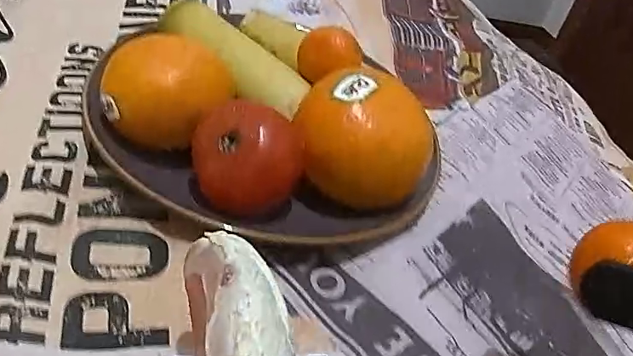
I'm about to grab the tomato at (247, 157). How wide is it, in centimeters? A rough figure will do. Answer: About 5 cm, judging by the image.
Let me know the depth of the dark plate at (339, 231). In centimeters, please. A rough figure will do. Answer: Estimated at 22 cm.
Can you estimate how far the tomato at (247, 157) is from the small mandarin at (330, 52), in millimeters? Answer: It's about 85 mm.
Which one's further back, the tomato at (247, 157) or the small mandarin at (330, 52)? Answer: Looks like the small mandarin.
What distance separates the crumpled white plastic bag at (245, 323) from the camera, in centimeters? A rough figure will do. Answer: 12 cm.
